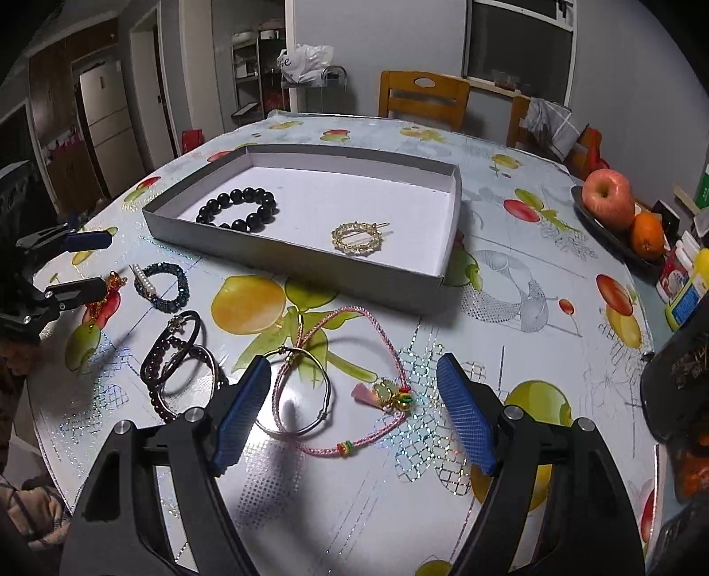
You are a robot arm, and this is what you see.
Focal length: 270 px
Please verify whether the lens is less than 10 centimeters from pixel 511,237.
No
Please verify whether the lens is less than 8 centimeters from pixel 436,355.
No
Please verify whether the lens is less than 30 centimeters from pixel 409,407.
Yes
Please verify whether the lens is less than 100 centimeters from pixel 173,155.
No
Please verify whether the lens is less than 200 centimeters from pixel 416,120.
Yes
Please verify whether the lens is less than 27 centimeters from pixel 175,382.
Yes
If I'm looking through this camera, how far away is pixel 492,363?
14.8 centimeters
